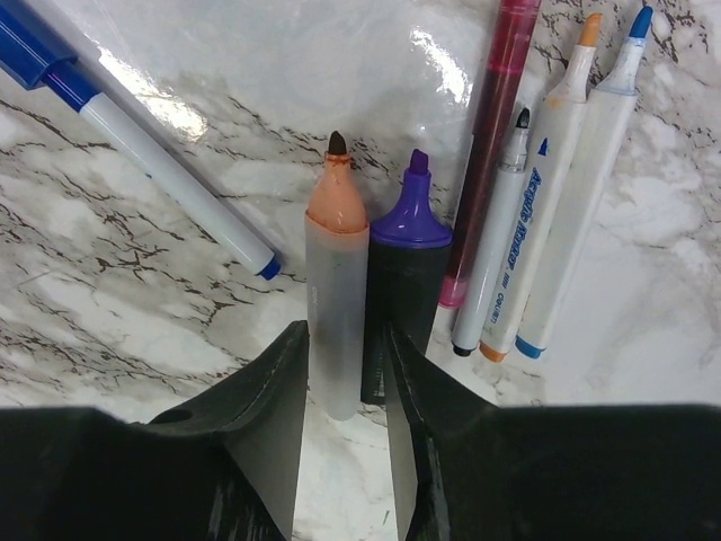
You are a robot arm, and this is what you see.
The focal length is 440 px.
> Compared with the jaws, is the highlighter pen at pixel column 557, row 130 on the left or the right?
Right
> Compared with the jaws, is the blue-capped pen at pixel column 36, row 56 on the left or the right?
Left
> how far till the fingertips are even with the blue-capped pen at pixel column 36, row 56
Roughly 31 mm
> Along the direction of approach, how far does the highlighter pen at pixel column 557, row 130 lie ahead of the tips?
Roughly 27 mm
